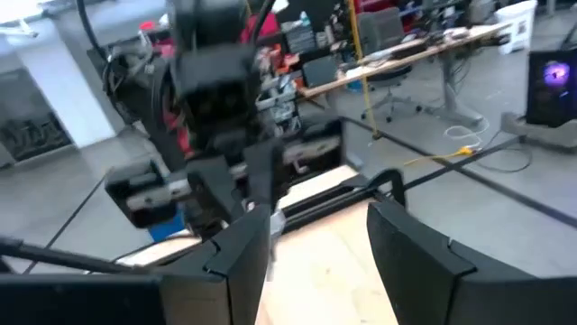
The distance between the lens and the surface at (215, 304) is 5.2 centimetres.
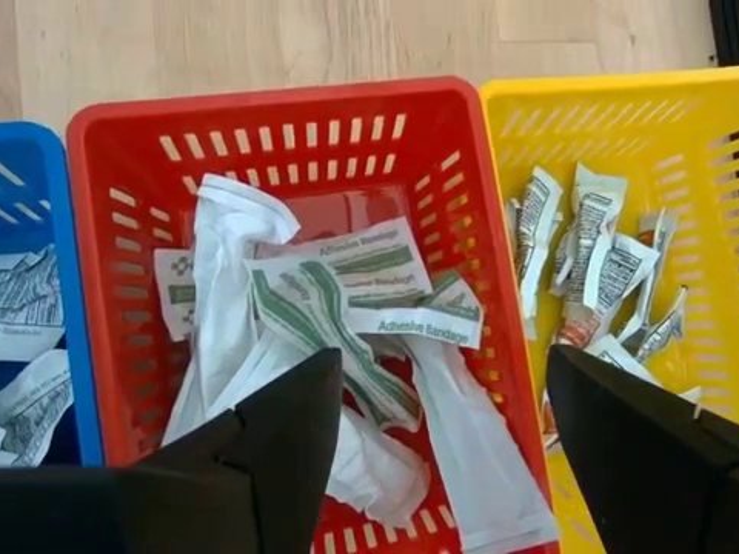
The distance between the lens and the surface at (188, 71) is 19.4 centimetres.
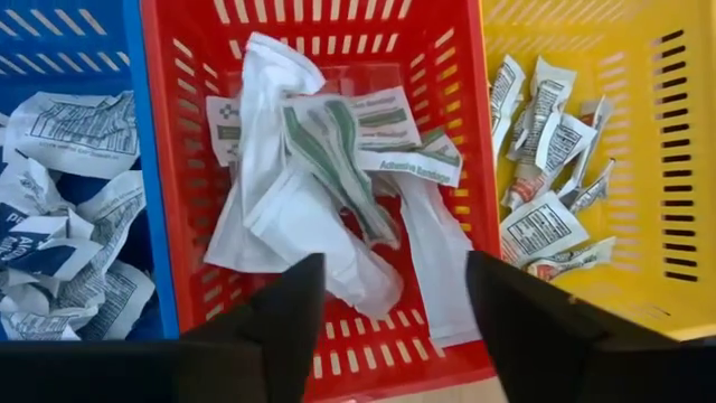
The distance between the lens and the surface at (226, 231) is 13.3 centimetres.
